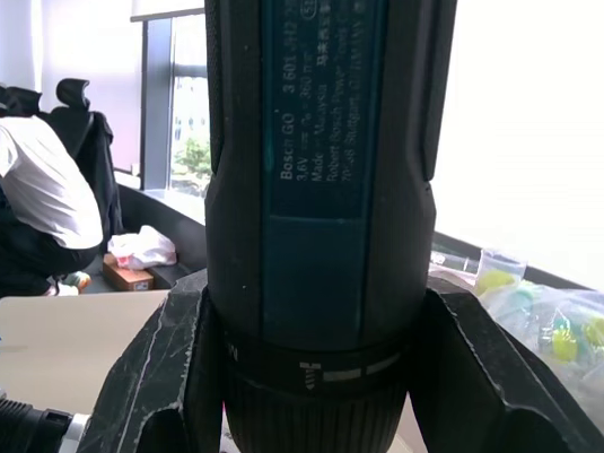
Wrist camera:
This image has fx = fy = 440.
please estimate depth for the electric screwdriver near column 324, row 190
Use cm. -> ~6.0 cm
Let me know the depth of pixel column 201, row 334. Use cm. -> ~6.6 cm
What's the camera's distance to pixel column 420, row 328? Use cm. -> ~7.9 cm
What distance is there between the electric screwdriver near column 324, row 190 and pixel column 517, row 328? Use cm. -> ~56.7 cm
